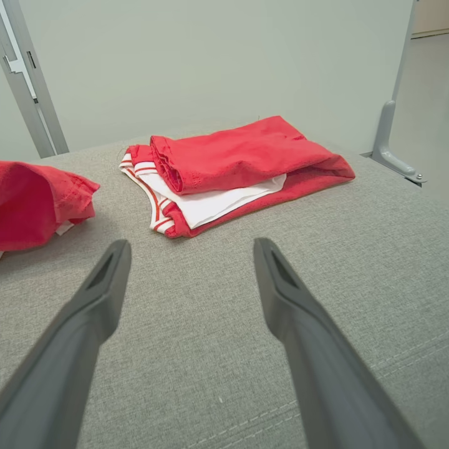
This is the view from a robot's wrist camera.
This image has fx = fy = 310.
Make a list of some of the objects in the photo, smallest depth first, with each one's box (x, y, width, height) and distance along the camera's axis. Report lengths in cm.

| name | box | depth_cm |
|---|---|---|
| red folded garment | [150, 116, 204, 79] | 33.1 |
| grey partition panel | [19, 0, 393, 152] | 73.2 |

